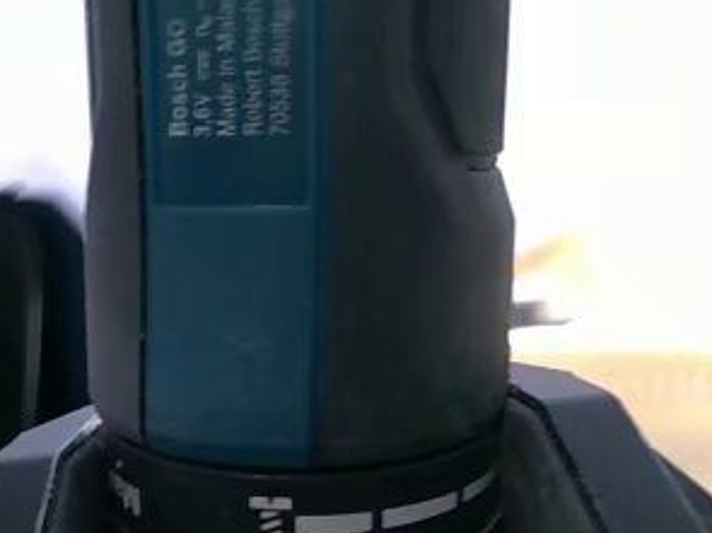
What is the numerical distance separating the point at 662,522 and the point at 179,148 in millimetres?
45

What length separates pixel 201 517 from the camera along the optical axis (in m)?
0.074

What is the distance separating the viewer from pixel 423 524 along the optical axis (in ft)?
0.254

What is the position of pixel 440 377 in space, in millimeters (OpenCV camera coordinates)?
(7, 9, 76)

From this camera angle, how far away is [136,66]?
0.071 meters

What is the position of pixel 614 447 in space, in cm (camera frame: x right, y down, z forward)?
(2.1, 1.5, 7.7)

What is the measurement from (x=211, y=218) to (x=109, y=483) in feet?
0.087

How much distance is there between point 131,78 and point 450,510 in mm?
44

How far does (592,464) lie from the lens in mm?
75

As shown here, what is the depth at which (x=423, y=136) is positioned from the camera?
0.239 ft

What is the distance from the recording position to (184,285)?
73 millimetres

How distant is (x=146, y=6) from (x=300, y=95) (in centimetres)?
1.3

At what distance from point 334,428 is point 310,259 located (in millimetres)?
13

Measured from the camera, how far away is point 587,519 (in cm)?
7.1

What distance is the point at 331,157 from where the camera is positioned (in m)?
0.070

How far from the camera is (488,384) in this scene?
8.1cm

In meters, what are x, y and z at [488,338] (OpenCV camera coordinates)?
(0.011, 0.006, 0.080)

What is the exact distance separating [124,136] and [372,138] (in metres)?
0.019
